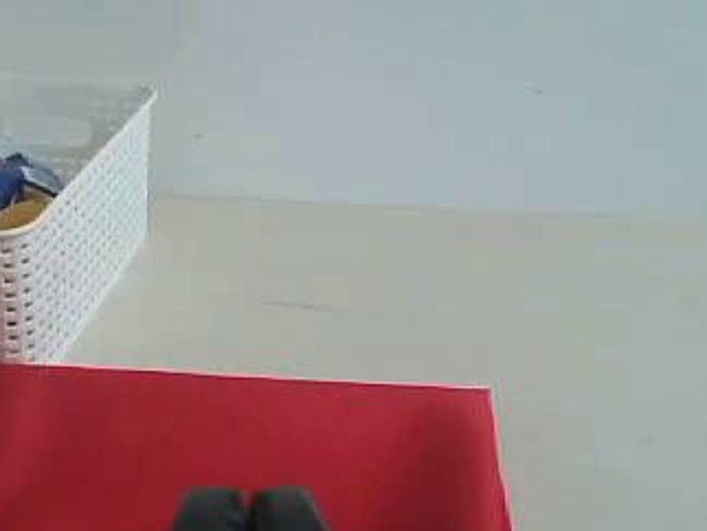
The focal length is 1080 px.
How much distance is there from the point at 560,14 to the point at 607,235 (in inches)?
5.38

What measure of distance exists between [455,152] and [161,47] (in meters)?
0.193

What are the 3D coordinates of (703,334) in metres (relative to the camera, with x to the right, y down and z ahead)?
(0.176, 0.035, 0.574)

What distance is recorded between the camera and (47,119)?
64.4 cm

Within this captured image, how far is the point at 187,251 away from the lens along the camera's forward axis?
2.079ft

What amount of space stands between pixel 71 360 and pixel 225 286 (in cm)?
10.7

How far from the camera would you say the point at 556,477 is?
0.463 m

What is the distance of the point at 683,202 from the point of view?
68.6 cm

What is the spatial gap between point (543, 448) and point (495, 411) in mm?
31

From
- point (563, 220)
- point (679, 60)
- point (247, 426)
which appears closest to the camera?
point (247, 426)

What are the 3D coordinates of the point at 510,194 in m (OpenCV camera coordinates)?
(0.097, -0.045, 0.691)

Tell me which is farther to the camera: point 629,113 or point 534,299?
point 629,113

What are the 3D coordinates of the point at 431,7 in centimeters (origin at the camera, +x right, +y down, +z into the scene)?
(4.4, -14.9, 63.3)

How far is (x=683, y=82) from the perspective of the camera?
64.7 centimetres

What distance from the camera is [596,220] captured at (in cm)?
69.4

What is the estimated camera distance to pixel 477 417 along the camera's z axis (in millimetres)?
479

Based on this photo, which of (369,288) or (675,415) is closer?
(675,415)

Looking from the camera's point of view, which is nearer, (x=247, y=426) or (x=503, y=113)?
(x=247, y=426)

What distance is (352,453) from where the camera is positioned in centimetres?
44.4

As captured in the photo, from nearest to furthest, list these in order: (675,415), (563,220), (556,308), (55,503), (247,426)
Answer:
(55,503)
(247,426)
(675,415)
(556,308)
(563,220)

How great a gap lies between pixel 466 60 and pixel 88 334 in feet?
0.903

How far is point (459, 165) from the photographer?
2.242 ft

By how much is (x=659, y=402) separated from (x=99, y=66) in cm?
38.3
